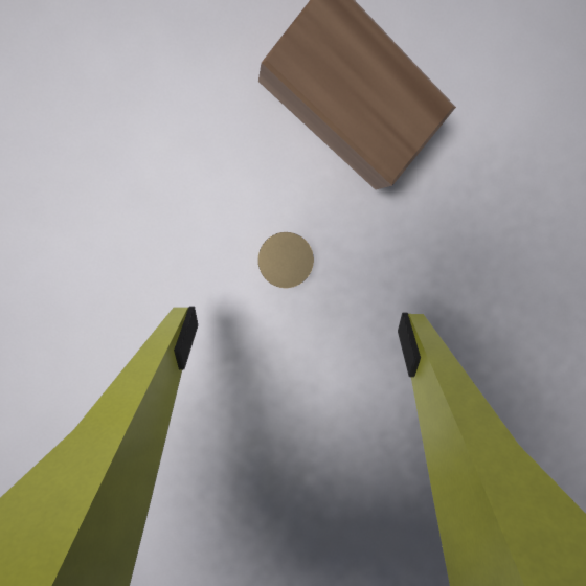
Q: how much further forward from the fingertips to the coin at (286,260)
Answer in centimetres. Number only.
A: 3.1
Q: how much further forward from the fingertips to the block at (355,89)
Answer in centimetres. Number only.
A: 4.7
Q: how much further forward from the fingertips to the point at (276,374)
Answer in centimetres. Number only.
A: 1.1
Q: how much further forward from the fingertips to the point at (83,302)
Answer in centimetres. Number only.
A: 1.5
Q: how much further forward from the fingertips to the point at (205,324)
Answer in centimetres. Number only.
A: 1.7
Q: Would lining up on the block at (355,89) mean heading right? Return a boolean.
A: True
